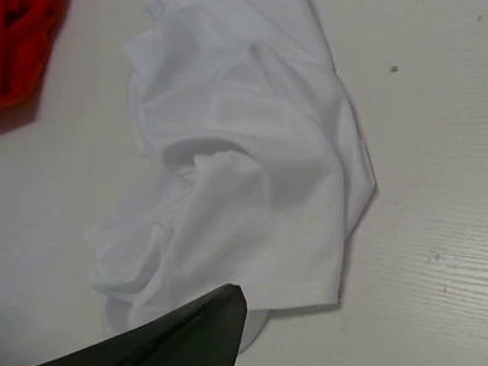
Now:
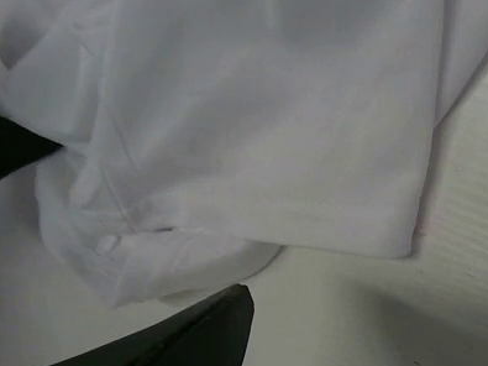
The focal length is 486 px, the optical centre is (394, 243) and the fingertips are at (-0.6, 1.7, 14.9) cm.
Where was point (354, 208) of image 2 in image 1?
[306, 284]
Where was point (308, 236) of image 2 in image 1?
[281, 302]
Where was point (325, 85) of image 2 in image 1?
[289, 224]
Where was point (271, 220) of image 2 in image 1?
[260, 297]
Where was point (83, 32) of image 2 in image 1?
[159, 218]
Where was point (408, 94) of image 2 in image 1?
[330, 224]
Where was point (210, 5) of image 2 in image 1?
[238, 191]
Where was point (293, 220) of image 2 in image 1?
[273, 295]
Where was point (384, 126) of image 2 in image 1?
[319, 240]
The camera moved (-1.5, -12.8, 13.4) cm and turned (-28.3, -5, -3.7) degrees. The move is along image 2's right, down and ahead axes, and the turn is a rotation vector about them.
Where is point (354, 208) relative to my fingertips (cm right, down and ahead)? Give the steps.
In image 1: (306, 284)
Lens distortion: small
Corrected for the turn = (306, 284) rotated by (28.3, 5, 3.7) degrees = (350, 28)
Disparity in y = 28 − 208 = -180 px
Pixels from centre = 28 − 243 = -215 px
Depth = (focal length × move down − pixels from centre × move ahead) ÷ disparity = (486 × (-12.8) − (-215) × 13.4) ÷ (-180) = (-6220.8 − (-2881)) ÷ (-180) = -3339.8 ÷ (-180) = 18.6 cm
Right of the camera = (x − centre x) × depth ÷ focal length = (354 − 394) × 18.6 ÷ 486 = -1.5 cm
Down from the camera = (y − centre y) × depth ÷ focal length = (208 − 243) × 18.6 ÷ 486 = -1.3 cm
From the fingertips = (right, down, depth) − fingertips = (-1.5, -1.3, 18.6) − (-0.6, 1.7, 14.9) = (-0.9, -3.0, 3.7) cm
If I closed now, would that point be between the fingertips? no
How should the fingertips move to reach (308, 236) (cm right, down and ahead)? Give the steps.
In image 1: (281, 302)
Lens distortion: small
Corrected for the turn = (281, 302) rotated by (28.3, 5, 3.7) degrees = (324, 47)
Disparity in y = 47 − 236 = -189 px
Pixels from centre = 47 − 243 = -196 px
Depth = (focal length × move down − pixels from centre × move ahead) ÷ disparity = (486 × (-12.8) − (-196) × 13.4) ÷ (-189) = (-6220.8 − (-2626.4)) ÷ (-189) = -3594.4 ÷ (-189) = 19.0 cm
Right of the camera = (x − centre x) × depth ÷ focal length = (308 − 394) × 19.0 ÷ 486 = -3.4 cm
Down from the camera = (y − centre y) × depth ÷ focal length = (236 − 243) × 19.0 ÷ 486 = -0.3 cm
From the fingertips = (right, down, depth) − fingertips = (-3.4, -0.3, 19.0) − (-0.6, 1.7, 14.9) = (-2.8, -2.0, 4.1) cm
If I closed now, would that point be between the fingertips? no
